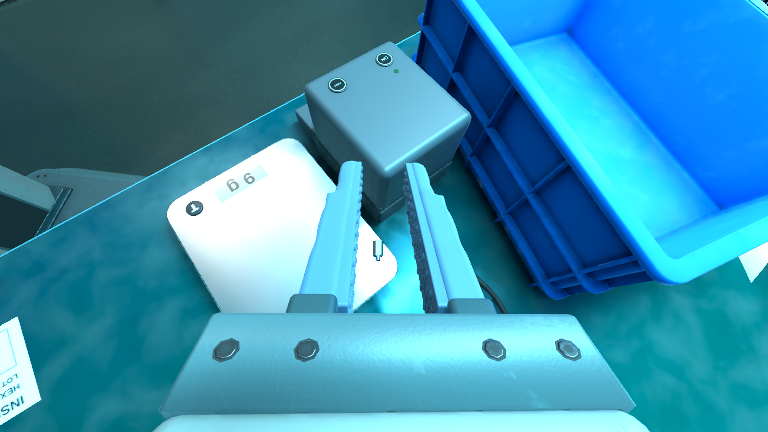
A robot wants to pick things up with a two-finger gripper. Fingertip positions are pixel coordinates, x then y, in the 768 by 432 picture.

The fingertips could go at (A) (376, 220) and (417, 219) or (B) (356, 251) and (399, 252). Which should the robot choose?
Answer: B

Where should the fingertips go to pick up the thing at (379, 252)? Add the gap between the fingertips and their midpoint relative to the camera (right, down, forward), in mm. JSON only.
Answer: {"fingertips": [[362, 251], [392, 252]], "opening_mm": 32, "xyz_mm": [-7, 39, 307]}

